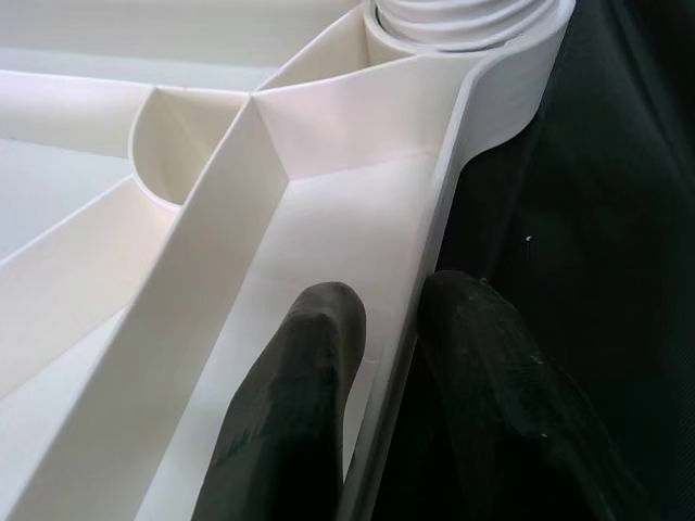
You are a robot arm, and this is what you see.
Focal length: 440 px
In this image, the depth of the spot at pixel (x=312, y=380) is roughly 6.3 centimeters.
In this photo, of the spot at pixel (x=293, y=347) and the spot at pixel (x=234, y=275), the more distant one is the spot at pixel (x=234, y=275).
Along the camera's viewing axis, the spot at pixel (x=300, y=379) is 6.3 centimeters out.
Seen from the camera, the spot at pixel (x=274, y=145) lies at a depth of 16.1 centimeters.
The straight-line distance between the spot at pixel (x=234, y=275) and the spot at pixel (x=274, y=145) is 5.1 centimeters.
